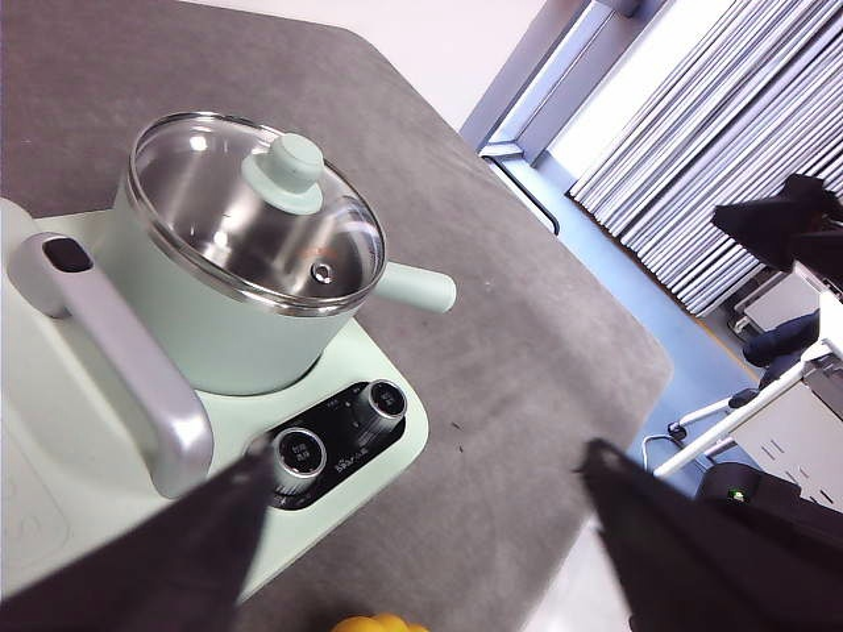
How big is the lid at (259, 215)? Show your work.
True size ≈ 15.4 cm
Opposite edges: (127, 176), (384, 252)
Size in pixels = √((384 - 127)² + (252 - 176)²) = 268 px
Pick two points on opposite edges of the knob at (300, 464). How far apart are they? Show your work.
True size ≈ 3.6 cm
Opposite edges: (297, 428), (303, 491)
Size in pixels = √((303 - 297)² + (491 - 428)²) = 63 px
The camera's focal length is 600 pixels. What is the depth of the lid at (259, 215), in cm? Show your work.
Depth = focal length · true size / size in pixels = 600 · 15.4 / 268 = 34.5 cm
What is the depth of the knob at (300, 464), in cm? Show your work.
Depth = focal length · true size / size in pixels = 600 · 3.6 / 63 = 34.3 cm
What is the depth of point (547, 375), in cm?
68.9
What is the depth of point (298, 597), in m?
0.37
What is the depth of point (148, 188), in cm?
31.3
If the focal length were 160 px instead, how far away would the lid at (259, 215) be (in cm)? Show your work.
Depth = focal length · true size / size in pixels = 160 · 15.4 / 268 = 9.2 cm
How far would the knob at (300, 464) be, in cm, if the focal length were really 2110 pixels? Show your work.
Depth = focal length · true size / size in pixels = 2110 · 3.6 / 63 = 120.6 cm
